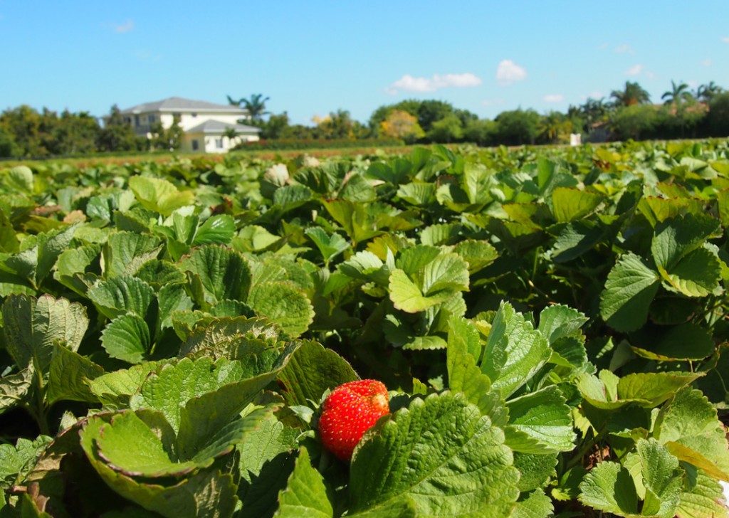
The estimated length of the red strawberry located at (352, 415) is 42 mm.
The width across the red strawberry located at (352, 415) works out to 26 mm.
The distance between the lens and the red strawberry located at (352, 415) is 483 mm.
